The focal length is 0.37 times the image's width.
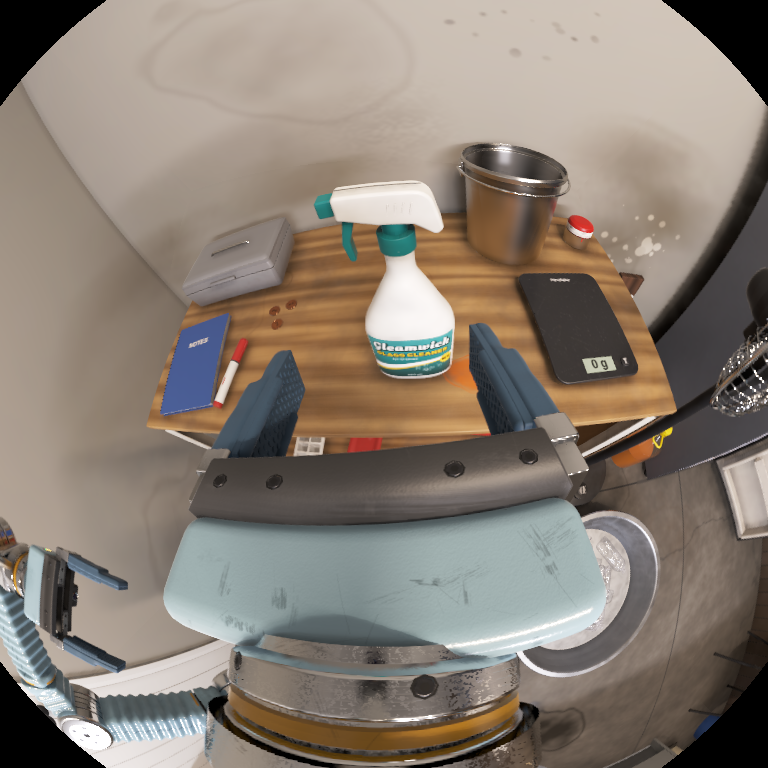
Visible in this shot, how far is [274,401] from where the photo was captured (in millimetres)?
118

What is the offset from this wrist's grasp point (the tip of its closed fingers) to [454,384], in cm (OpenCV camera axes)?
(9.9, 1.5, 23.6)

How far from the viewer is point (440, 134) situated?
16.11 inches

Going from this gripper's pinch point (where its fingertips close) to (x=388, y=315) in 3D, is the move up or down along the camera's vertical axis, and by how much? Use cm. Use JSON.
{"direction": "up", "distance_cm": 5.7}

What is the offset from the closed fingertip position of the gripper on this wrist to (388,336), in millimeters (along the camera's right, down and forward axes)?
(6, -39, 161)

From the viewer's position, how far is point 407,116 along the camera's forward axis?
37.8 cm

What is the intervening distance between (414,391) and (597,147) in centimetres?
68.3

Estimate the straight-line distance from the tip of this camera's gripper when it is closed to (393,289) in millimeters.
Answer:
132

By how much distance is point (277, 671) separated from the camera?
2.4 centimetres

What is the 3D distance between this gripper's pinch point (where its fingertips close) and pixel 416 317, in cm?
15.1

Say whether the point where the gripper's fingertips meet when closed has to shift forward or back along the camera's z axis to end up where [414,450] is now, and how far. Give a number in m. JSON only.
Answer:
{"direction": "back", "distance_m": 0.086}

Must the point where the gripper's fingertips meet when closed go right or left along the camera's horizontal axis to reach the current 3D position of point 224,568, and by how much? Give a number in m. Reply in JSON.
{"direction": "left", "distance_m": 0.032}

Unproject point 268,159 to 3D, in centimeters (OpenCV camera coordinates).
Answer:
(-25.2, -49.0, 45.2)

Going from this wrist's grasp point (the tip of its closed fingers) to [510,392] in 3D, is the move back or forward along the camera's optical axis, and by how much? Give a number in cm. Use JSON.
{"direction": "back", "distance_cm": 6.0}

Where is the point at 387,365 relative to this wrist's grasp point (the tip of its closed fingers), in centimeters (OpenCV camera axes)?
(0.6, -1.1, 22.2)

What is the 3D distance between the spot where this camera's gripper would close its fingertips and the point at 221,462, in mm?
100

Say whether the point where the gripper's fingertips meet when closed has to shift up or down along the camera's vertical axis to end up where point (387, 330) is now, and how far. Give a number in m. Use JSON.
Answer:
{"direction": "up", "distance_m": 0.044}

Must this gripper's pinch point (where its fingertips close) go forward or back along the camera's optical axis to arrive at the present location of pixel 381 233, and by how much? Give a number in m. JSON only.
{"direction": "forward", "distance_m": 0.061}

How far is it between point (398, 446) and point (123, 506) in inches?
36.12

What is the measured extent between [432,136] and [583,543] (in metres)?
0.65
